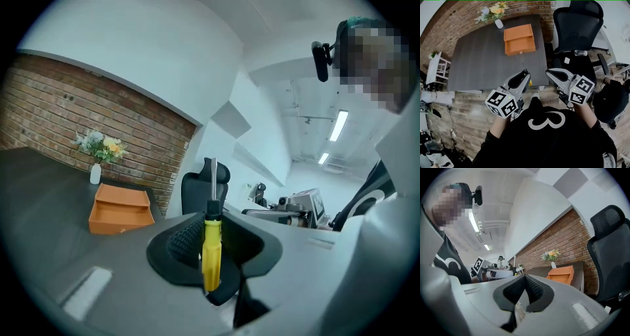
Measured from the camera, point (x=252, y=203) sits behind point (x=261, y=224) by 4.7 ft.
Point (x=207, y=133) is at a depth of 2.6 ft.
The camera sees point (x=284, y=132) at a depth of 8.4 ft.
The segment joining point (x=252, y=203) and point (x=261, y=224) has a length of 5.5 ft.
